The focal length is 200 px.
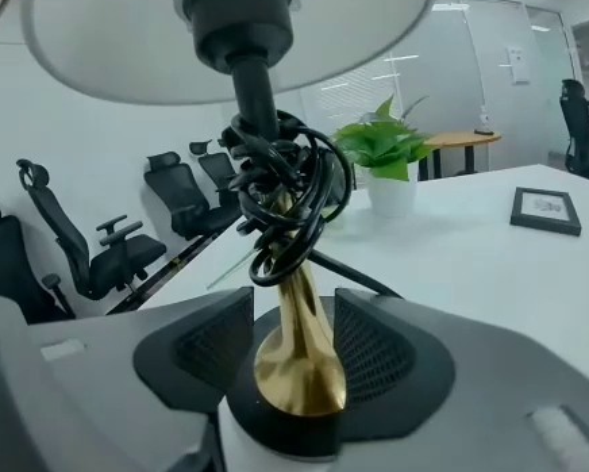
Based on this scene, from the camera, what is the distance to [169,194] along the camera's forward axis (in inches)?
62.24

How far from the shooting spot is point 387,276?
223 millimetres

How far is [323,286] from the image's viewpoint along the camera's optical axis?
23.6 cm

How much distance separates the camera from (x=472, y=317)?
14.4cm

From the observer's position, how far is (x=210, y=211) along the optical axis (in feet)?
5.801

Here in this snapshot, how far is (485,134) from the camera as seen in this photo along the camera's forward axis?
1.030 m

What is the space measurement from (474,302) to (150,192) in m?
2.125

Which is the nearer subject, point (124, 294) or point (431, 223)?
point (431, 223)

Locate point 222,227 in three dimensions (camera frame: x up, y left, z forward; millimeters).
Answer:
(49, 532, 1471)

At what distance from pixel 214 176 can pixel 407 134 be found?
212.1cm

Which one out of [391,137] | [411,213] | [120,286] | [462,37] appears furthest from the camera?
[462,37]

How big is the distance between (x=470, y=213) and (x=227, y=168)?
7.785 ft

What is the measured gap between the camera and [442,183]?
0.418 m

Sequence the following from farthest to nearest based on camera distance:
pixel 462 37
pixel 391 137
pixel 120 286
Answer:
pixel 462 37
pixel 120 286
pixel 391 137

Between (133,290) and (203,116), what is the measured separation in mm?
2026

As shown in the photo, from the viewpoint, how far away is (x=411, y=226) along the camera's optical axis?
11.74 inches

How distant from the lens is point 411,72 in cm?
149.8

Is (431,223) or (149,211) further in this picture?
(149,211)

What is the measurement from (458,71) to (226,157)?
9.478 feet

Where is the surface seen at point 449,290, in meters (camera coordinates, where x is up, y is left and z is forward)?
(-0.061, -0.153, 0.178)

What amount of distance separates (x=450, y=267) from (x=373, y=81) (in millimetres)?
2284

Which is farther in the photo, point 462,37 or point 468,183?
point 462,37

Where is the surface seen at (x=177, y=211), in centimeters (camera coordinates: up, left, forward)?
(15.2, 86.3, 139.2)
